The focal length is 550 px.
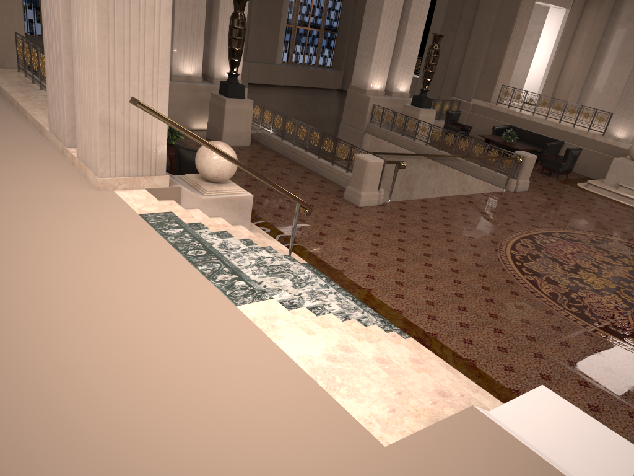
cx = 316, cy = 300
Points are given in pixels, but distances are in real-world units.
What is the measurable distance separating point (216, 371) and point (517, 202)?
10.0 m

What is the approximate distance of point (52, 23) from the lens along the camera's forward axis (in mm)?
5701

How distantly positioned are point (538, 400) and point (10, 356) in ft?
11.0

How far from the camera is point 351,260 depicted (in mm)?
7430

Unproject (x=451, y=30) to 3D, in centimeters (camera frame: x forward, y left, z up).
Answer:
(1838, -454, 909)

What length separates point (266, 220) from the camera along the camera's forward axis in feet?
26.8

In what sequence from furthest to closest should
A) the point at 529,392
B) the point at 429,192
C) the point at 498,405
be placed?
the point at 429,192 → the point at 498,405 → the point at 529,392

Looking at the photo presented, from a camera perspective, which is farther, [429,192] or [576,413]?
[429,192]

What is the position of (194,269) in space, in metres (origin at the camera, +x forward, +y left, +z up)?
(4.30, 0.97, 0.25)

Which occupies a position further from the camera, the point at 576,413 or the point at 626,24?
the point at 626,24

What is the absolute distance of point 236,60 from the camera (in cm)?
1106

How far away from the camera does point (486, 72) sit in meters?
17.6

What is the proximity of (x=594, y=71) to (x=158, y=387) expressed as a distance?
22448 millimetres

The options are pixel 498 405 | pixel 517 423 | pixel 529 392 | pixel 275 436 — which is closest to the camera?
pixel 275 436

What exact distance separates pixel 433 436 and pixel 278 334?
1.23 metres

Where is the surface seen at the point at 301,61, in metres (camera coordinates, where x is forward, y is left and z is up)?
(22.01, 0.61, 9.66)

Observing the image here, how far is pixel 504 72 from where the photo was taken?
1741cm

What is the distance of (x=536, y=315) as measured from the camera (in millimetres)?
6883

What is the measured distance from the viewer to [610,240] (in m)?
10.3

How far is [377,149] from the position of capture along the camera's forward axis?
1524cm

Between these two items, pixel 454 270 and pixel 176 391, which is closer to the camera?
pixel 176 391

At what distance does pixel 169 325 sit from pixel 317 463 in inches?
56.4

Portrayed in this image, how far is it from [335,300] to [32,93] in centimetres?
599
